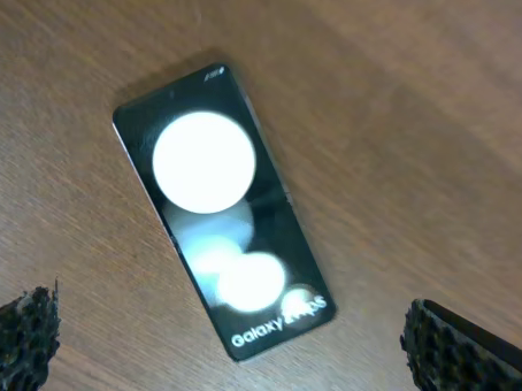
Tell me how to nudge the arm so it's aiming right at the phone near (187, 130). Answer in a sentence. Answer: To point right at the phone near (187, 130), I need to shift 1.1 inches left and 0.4 inches up.
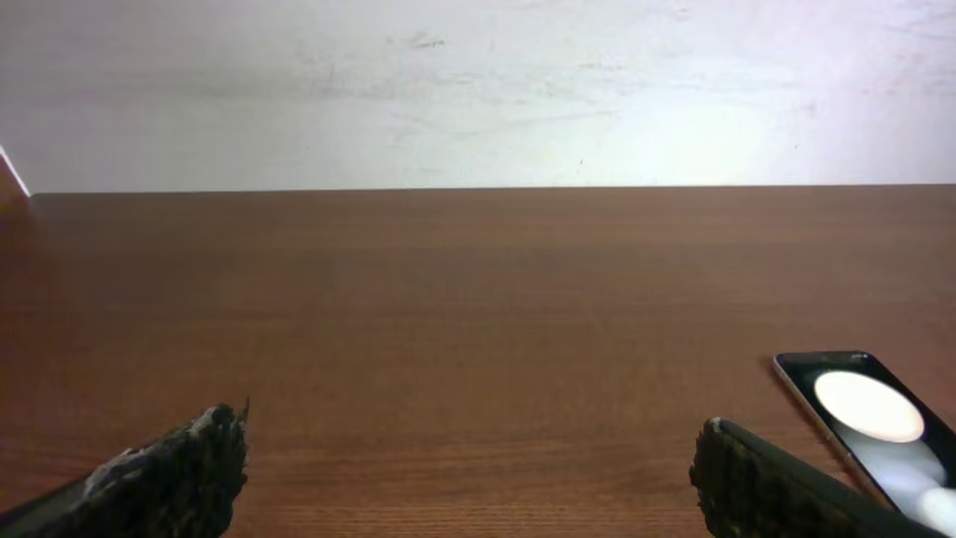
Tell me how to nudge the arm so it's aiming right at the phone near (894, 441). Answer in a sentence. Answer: To point right at the phone near (894, 441), I need to shift 9.7 inches right and 5.7 inches down.
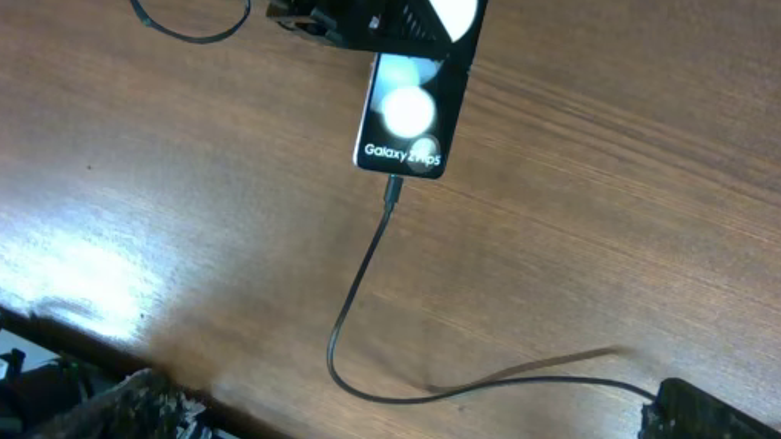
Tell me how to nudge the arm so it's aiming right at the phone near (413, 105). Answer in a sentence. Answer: To point right at the phone near (413, 105), I need to shift 0.2 inches left and 0.1 inches up.
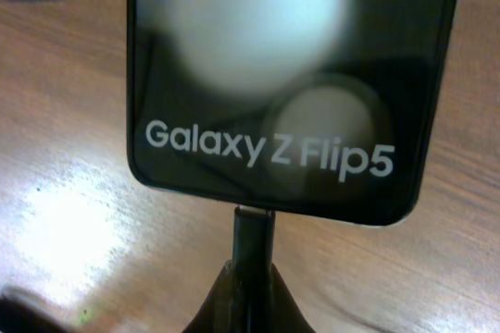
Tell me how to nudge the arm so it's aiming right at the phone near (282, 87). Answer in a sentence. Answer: To point right at the phone near (282, 87), I need to shift 0.2 inches right and 2.3 inches up.
